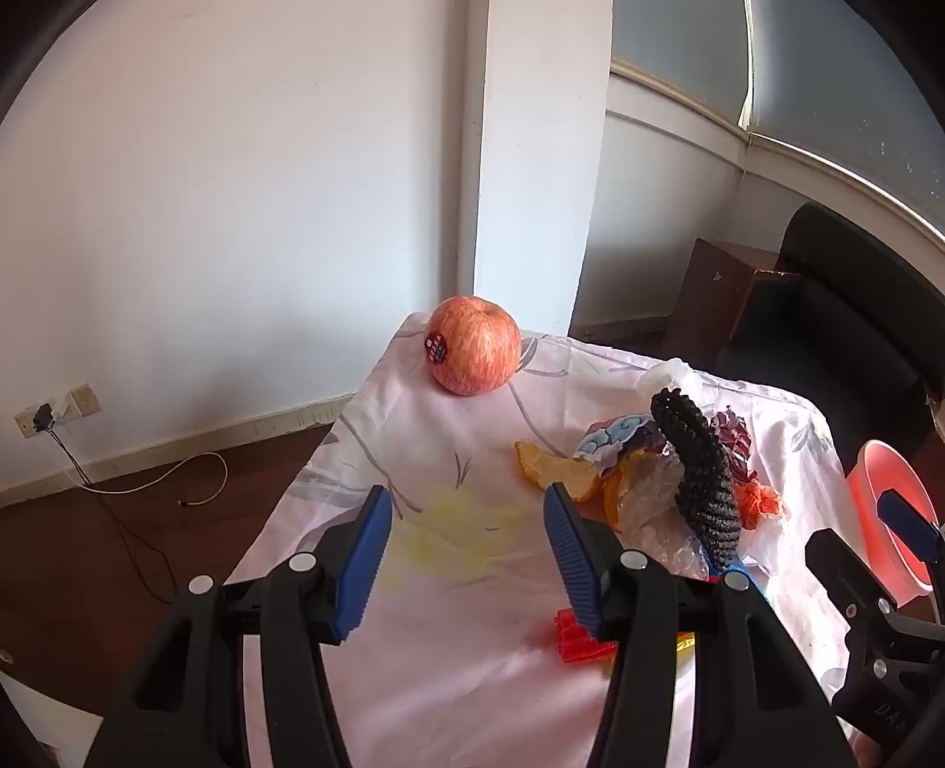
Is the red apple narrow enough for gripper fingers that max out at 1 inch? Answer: Nope
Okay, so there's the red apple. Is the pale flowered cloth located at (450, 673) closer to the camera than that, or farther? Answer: Closer
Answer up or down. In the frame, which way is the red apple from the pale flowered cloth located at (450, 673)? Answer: Up
